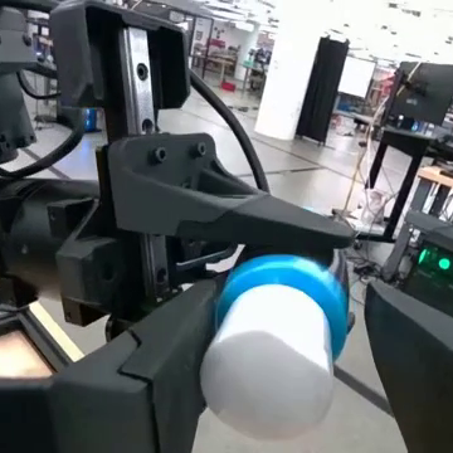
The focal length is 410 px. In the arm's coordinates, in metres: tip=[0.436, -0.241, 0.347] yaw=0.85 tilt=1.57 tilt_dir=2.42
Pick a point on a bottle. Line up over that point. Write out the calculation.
Bottle: pixel (273, 351)
Spot straight below the gripper: (292, 298)
Error right in the image ≈ -0.008 m
Error up in the image ≈ -0.029 m
Image right, in the arm's axes = (cos(yaw), sin(yaw)) = (cos(0.85), sin(0.85)) = (0.660, 0.751)
Image up, in the arm's axes = (-sin(yaw), cos(yaw)) = (-0.751, 0.660)
Move = error right × image right + error up × image up = -0.008 × (0.660, 0.751) + (-0.029) × (-0.751, 0.660) = (0.016, -0.025) m
Goal = tip + move = (0.436, -0.241) + (0.016, -0.025) = (0.452, -0.266) m
Distance to move = √(0.016² + (-0.025)²) = 0.030 m
Lined up to begin with (within 0.02 m)? 0.030 ≥ 0.02, so no
